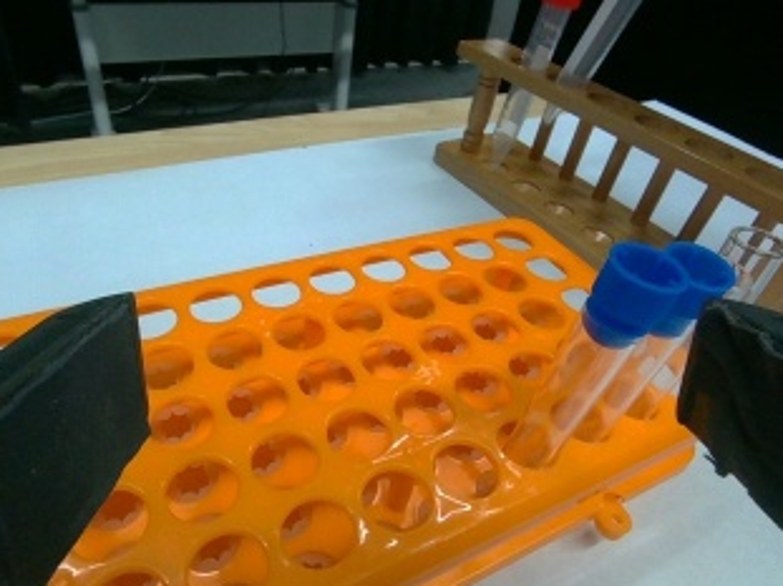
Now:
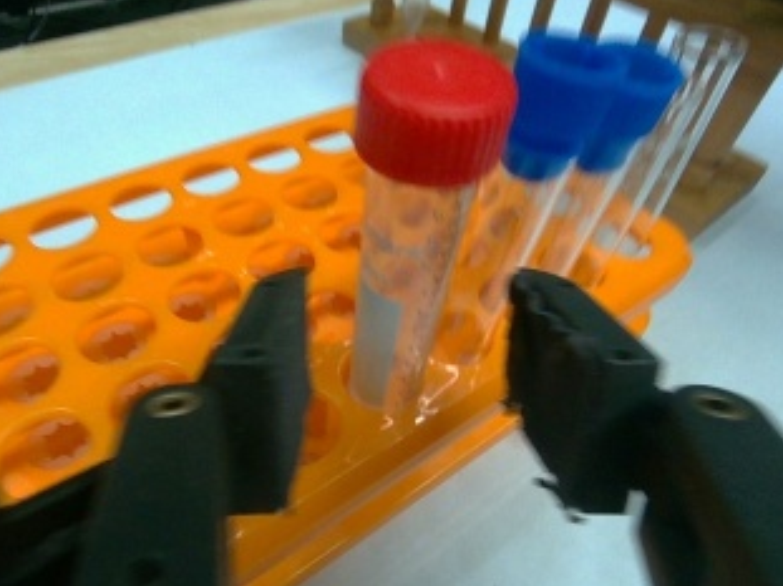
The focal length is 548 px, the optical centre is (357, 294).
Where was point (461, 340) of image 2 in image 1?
[529, 449]
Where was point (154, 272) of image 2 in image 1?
[285, 352]
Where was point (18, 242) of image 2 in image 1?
[182, 312]
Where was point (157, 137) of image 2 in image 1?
[271, 225]
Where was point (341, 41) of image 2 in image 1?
[432, 160]
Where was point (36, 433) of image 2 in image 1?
[194, 469]
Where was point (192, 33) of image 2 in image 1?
[302, 134]
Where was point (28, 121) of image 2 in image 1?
[167, 198]
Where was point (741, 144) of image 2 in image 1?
out of view
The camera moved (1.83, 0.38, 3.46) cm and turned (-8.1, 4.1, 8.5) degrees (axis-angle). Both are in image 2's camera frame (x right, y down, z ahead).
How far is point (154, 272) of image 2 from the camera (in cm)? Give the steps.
Same point in image 1: (285, 352)
Lens distortion: small
Without the rotation = (285, 352) rotated by (8.1, -4.1, -8.5) degrees = (249, 288)
Parallax in x = 249 − 154 = 95 px
Pixels from centre = 249 − 357 = -108 px
Depth = (focal length × move right − pixels from centre × move ahead) ÷ parallax = (548 × 1.83 − (-108) × 3.46) ÷ 95 = (1002.84 − (-373.68)) ÷ 95 = 1376.52 ÷ 95 = 14.5 cm
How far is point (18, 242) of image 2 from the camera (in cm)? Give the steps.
Same point in image 1: (182, 312)
Lens distortion: small
Without the rotation = (182, 312) rotated by (8.1, -4.1, -8.5) degrees = (136, 263)
Parallax in x = 136 − 18 = 118 px
Pixels from centre = 136 − 357 = -221 px
Depth = (focal length × move right − pixels from centre × move ahead) ÷ parallax = (548 × 1.83 − (-221) × 3.46) ÷ 118 = (1002.84 − (-764.66)) ÷ 118 = 1767.5 ÷ 118 = 15.0 cm
